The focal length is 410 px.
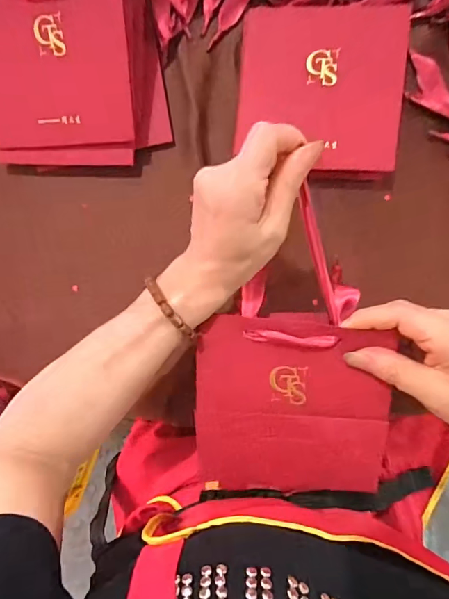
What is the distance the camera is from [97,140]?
401mm

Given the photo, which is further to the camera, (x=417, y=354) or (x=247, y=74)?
(x=247, y=74)

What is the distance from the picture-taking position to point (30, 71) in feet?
1.264

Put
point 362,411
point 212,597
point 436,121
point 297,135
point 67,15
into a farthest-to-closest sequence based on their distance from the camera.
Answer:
point 436,121, point 67,15, point 362,411, point 297,135, point 212,597

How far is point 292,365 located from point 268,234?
99 millimetres

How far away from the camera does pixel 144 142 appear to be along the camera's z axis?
408mm

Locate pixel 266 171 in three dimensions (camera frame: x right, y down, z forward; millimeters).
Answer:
(23, -71, 242)

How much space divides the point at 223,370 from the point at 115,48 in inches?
11.58

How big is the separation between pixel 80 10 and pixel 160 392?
354 millimetres

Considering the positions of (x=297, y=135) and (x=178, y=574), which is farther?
(x=297, y=135)

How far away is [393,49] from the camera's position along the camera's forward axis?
15.12 inches

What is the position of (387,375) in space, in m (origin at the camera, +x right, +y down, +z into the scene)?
(0.105, 0.051, 0.268)

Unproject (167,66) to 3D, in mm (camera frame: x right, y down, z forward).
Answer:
(-58, -231, 431)

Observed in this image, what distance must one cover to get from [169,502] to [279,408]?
159 mm

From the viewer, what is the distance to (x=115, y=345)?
10.97 inches

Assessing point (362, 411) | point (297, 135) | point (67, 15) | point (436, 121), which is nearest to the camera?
point (297, 135)

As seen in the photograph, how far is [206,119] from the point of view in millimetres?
420

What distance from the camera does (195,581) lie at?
0.171 m

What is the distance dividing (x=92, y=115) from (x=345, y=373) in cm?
32.4

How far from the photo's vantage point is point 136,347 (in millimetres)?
279

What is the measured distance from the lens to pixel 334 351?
289mm

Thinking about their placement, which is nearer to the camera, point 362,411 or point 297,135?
point 297,135

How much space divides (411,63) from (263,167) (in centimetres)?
26.7
